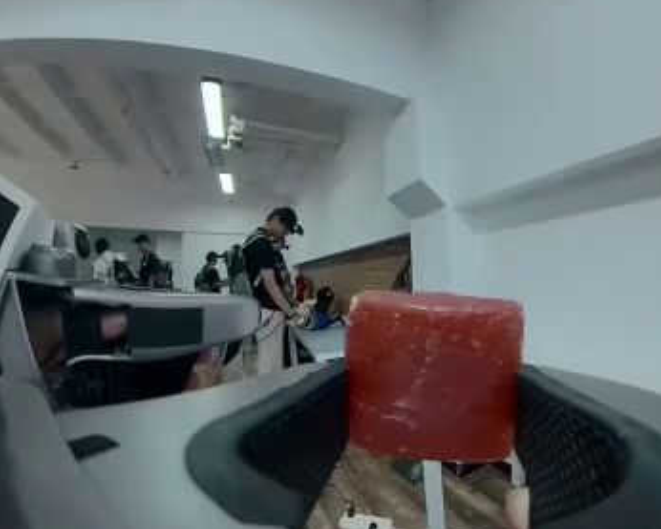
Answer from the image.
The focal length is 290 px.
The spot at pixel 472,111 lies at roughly 116 cm from the camera.
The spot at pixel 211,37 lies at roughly 122 cm from the camera.
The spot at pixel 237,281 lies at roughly 207 cm from the camera.
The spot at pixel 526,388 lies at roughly 8 cm from the camera.
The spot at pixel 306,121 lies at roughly 361 cm from the camera.
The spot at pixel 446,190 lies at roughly 136 cm from the camera.
